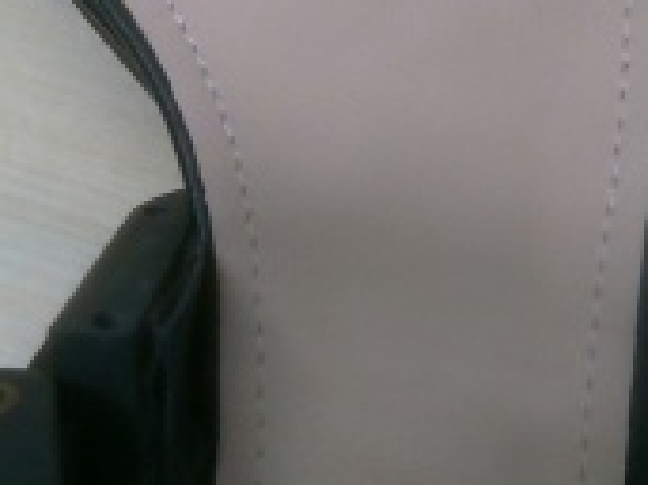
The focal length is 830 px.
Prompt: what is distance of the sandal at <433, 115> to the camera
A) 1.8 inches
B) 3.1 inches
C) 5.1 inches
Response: B

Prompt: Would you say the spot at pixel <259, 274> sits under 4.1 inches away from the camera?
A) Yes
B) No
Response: A

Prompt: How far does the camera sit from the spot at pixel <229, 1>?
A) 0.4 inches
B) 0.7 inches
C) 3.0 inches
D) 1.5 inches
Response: C

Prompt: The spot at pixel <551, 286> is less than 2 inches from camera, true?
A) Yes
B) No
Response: B

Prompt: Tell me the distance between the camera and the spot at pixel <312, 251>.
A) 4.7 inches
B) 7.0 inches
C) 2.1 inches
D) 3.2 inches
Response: D

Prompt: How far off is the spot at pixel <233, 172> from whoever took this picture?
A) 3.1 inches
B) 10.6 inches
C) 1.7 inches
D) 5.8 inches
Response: A

